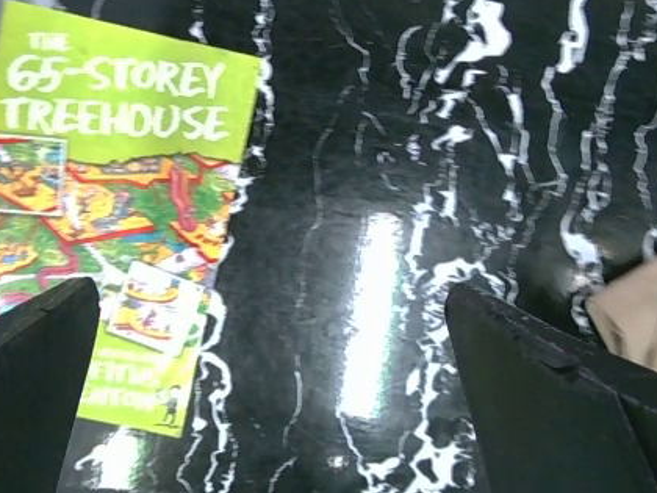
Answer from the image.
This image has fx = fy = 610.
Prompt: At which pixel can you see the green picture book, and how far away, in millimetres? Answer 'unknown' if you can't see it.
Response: (99, 233), 296 millimetres

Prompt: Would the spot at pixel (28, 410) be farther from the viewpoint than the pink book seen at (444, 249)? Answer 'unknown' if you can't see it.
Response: unknown

